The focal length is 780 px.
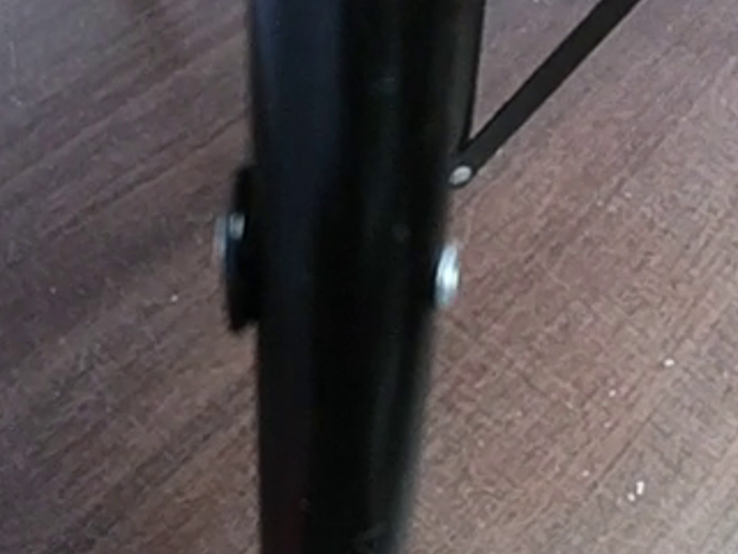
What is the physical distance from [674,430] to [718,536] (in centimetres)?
3.1

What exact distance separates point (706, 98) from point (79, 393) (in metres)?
0.222

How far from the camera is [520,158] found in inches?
9.21

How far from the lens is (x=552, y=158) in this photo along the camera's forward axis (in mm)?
234

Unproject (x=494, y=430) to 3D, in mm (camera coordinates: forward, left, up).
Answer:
(191, -32, -38)

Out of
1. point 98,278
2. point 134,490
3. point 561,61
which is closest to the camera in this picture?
point 134,490

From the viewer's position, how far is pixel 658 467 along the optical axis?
18.7 cm

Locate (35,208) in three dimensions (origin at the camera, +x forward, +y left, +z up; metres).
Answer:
(0.219, 0.100, 0.020)

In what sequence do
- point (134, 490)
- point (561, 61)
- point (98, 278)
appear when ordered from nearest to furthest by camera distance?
point (134, 490), point (98, 278), point (561, 61)

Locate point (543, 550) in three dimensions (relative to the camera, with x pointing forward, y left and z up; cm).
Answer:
(17.7, -4.2, -6.6)

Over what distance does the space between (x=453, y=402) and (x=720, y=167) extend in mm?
122

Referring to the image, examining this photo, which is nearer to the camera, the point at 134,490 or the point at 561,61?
the point at 134,490

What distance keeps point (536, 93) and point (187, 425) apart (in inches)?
5.70

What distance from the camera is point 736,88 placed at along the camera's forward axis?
0.831 ft

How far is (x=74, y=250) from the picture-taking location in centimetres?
21.3

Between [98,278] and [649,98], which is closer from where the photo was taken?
[98,278]

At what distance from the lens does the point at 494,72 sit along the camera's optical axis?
0.823 feet

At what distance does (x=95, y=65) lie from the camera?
0.816 feet

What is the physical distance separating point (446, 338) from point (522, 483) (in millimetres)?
43

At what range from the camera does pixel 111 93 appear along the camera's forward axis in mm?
243

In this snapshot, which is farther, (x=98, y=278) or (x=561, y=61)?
(x=561, y=61)

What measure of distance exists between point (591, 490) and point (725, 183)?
0.368 ft

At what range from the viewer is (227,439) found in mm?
188
